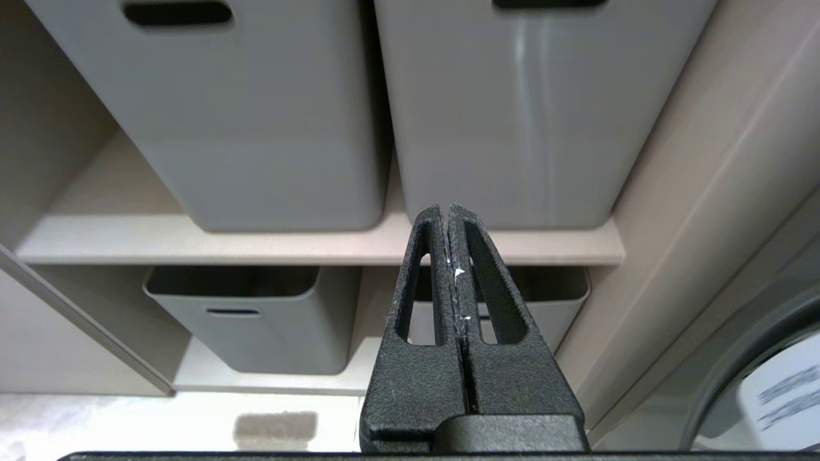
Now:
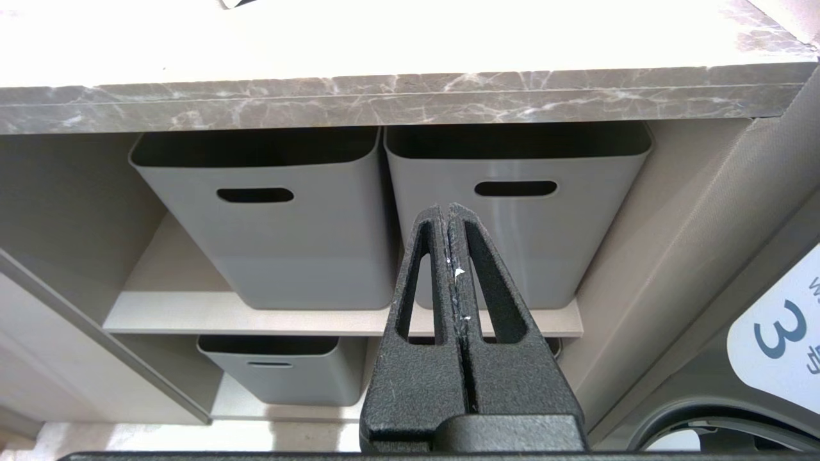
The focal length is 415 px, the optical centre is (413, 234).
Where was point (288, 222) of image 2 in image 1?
[232, 71]
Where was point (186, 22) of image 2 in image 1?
out of view
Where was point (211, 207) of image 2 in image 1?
[119, 39]
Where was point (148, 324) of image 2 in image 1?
[75, 250]
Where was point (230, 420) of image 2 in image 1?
[197, 391]
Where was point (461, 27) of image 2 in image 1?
out of view
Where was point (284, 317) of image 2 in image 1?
[245, 242]
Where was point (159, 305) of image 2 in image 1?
[90, 229]
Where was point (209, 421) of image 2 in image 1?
[171, 392]
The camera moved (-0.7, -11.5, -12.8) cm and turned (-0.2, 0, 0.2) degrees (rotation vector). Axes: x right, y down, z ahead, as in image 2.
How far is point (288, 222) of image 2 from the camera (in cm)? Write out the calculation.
Match in image 1: (232, 71)
Lens distortion: small
Corrected for the turn = (232, 71) rotated by (0.2, 0, -0.2) degrees = (231, 70)
Parallax in y = 70 − 222 = -152 px
Pixels from centre = 70 − 234 = -164 px
Depth = (focal length × move down − pixels from centre × move ahead) ÷ parallax = (415 × (-11.5) − (-164) × (-12.8)) ÷ (-152) = (-4772.5 − 2099.2) ÷ (-152) = -6871.7 ÷ (-152) = 45.2 cm
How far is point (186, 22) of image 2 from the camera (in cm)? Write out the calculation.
Match in image 1: out of view, so can't triangulate
Depth by eye ≈ 31.4 cm
